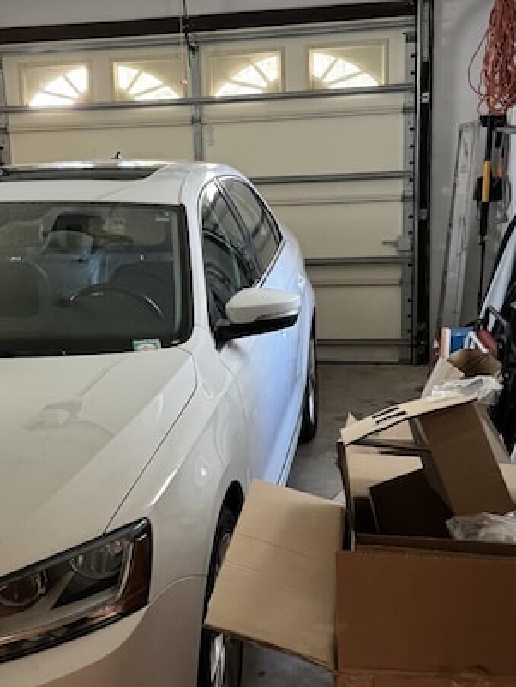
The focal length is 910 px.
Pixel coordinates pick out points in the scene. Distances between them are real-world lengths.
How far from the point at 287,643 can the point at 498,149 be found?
200 inches

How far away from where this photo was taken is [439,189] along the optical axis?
21.9 feet

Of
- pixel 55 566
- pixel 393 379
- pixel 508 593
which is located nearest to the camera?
pixel 508 593

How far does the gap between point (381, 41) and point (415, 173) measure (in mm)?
939

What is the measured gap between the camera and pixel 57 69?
6.85 m

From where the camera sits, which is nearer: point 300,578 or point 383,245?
point 300,578

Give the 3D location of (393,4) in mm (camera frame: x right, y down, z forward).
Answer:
(913, -2312, 6336)

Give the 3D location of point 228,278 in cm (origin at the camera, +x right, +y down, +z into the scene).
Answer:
(-10, -21, 299)

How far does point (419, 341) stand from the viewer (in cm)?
673

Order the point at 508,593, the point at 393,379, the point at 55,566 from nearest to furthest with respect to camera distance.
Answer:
the point at 508,593 < the point at 55,566 < the point at 393,379

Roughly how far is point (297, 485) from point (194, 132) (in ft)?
11.7

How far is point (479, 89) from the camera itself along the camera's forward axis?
20.9ft

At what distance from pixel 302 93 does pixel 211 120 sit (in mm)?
685

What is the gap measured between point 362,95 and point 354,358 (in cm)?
188

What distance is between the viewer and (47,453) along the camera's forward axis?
1895 millimetres

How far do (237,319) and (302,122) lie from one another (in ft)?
14.0

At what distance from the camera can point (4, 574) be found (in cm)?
160

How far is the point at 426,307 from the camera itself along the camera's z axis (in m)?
6.79

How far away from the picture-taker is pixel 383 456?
2156mm

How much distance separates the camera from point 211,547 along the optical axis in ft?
6.76

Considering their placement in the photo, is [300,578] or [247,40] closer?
[300,578]

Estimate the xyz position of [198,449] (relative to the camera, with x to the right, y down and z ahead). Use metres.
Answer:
(-0.14, 0.25, 2.10)

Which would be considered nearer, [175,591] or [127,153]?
[175,591]
